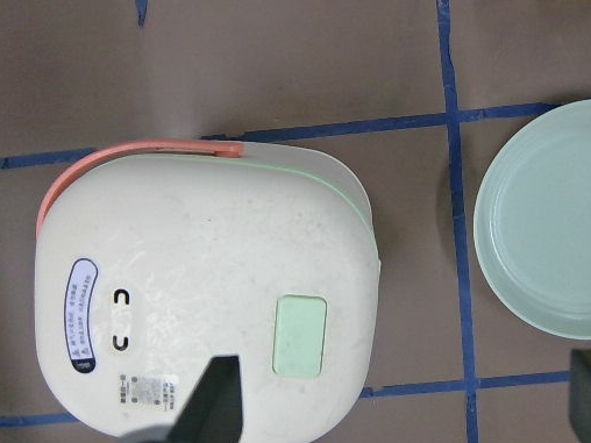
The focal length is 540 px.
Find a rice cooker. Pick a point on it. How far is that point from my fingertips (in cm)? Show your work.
Where the fingertips would meet: at (402, 367), depth ~ 16.0 cm
Rice cooker: at (207, 273), depth ~ 28.1 cm
Forward = object depth - fingertip depth = 28.1 - 16.0 = 12.1 cm
Right of the fingertips ~ -9.4 cm
Down from the fingertips ~ -0.3 cm
Distance = sqrt(forward**2 + right**2 + down**2) = sqrt(12.1**2 + (-9.4)**2 + (-0.3)**2) = 15.3 cm
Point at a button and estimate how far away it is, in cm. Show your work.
Pixel: (299, 335)
Edges: (296, 378), (302, 296)
Apparent span = sqrt((302 - 296)**2 + (378 - 296)**2) = 82 px
True span ~ 4.6 cm
Depth = focal length * true span / apparent span = 540 * 4.6 / 82 = 30.3 cm
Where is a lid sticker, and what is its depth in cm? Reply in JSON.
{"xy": [149, 393], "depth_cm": 29.0}
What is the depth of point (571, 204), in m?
0.451
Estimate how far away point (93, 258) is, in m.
0.280
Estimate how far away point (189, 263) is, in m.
0.280
